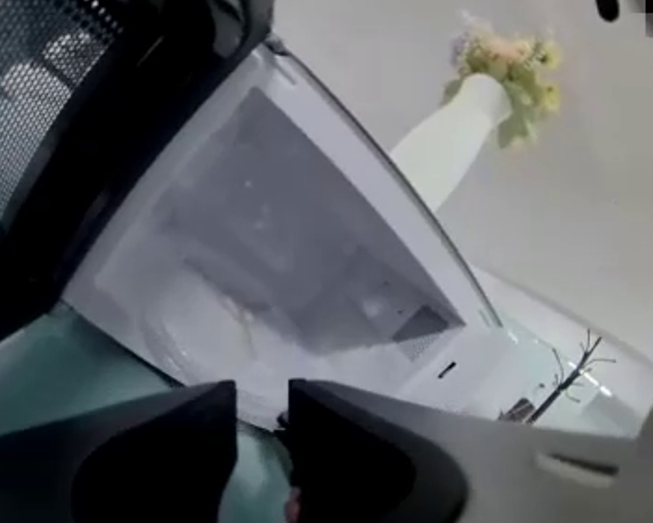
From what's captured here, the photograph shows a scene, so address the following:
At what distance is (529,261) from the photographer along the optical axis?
10.104 ft

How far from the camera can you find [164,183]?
15.0cm

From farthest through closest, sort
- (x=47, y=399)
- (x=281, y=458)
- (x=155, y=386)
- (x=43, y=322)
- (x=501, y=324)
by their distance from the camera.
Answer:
(x=501, y=324) → (x=281, y=458) → (x=155, y=386) → (x=43, y=322) → (x=47, y=399)

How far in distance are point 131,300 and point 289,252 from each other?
302mm

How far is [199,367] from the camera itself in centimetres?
20.4

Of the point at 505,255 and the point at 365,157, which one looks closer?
the point at 365,157

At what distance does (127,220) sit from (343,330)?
1.033 ft

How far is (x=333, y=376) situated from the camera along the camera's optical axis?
350 millimetres

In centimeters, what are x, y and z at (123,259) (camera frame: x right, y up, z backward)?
(-14.0, 0.0, -16.3)

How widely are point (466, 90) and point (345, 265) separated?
32.3 cm

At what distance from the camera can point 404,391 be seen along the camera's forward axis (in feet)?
0.905

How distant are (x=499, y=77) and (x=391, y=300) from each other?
327 millimetres

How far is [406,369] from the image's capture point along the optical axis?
0.289 meters

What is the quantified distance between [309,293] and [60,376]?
39.6 centimetres

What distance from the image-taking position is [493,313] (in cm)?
27.8

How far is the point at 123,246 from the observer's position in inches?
6.08

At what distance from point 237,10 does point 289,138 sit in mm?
103

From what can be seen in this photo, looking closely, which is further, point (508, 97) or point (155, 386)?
point (508, 97)

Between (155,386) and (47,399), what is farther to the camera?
(155,386)

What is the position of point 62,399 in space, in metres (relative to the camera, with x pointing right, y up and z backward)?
(-0.152, -0.087, -0.113)

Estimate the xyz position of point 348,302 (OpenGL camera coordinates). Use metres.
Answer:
(0.034, -0.061, -0.422)

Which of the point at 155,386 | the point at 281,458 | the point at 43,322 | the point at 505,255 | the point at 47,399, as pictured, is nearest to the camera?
the point at 47,399

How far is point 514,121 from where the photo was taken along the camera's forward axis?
35.5 cm
